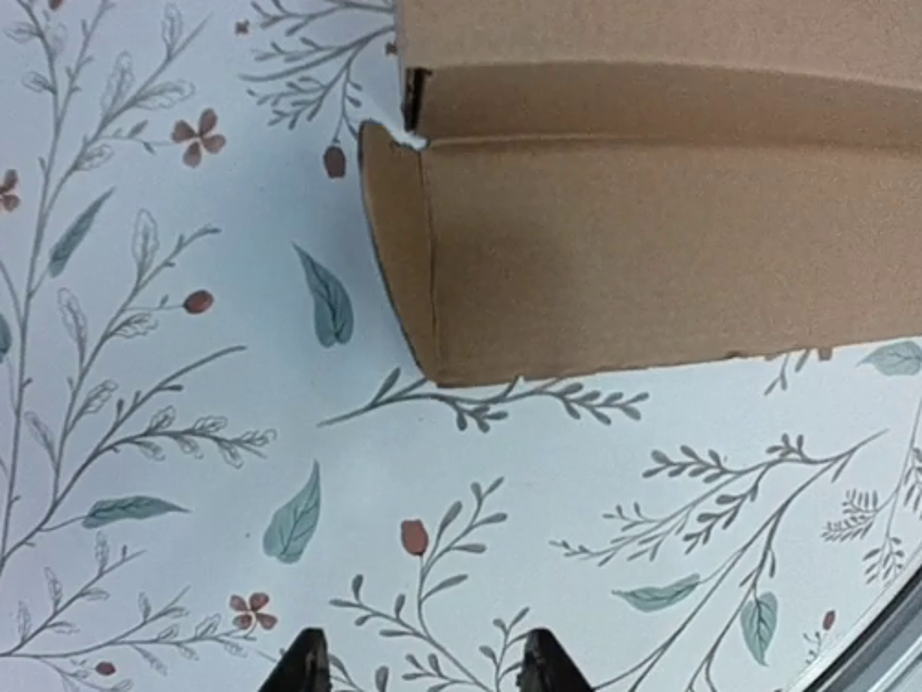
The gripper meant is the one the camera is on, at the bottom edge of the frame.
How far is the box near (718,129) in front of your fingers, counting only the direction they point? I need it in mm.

82 millimetres.

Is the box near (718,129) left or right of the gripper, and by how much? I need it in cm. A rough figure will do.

7 centimetres right.

